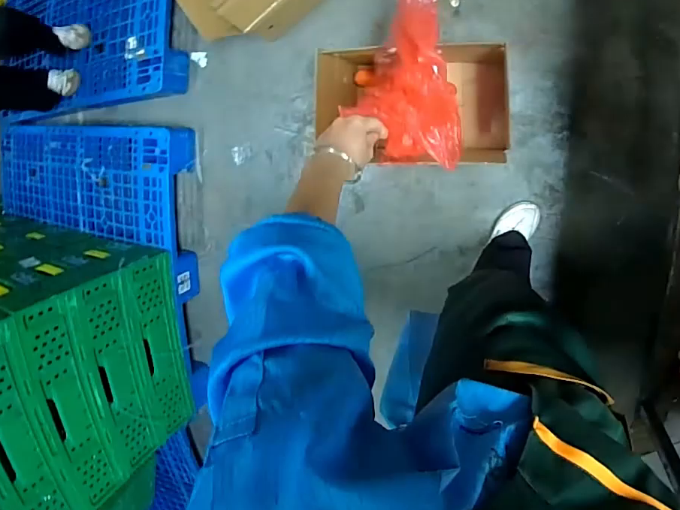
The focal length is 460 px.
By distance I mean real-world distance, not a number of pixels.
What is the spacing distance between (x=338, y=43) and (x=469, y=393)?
1246 millimetres

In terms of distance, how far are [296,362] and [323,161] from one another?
0.27 metres

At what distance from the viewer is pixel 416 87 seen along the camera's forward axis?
2.217 feet

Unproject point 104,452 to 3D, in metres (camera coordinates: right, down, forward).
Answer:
(-0.753, 0.601, 1.179)

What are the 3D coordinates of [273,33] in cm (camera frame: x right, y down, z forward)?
(-23.5, -64.4, 128.1)

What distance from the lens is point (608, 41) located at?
102.7 centimetres

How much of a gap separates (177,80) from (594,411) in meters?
1.55

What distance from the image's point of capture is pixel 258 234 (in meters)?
0.38

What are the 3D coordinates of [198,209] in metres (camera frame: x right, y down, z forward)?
(-0.520, -0.145, 1.628)

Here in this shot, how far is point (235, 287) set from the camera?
37.8 cm

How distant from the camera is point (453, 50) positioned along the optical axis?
1.01 meters

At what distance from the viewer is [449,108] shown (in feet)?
2.18

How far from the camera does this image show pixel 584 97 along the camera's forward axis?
1.12 m

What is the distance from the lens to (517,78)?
115.7cm

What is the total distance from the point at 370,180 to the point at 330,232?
3.253 ft

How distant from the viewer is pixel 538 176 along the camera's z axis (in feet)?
3.96

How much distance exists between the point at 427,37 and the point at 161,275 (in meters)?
1.17
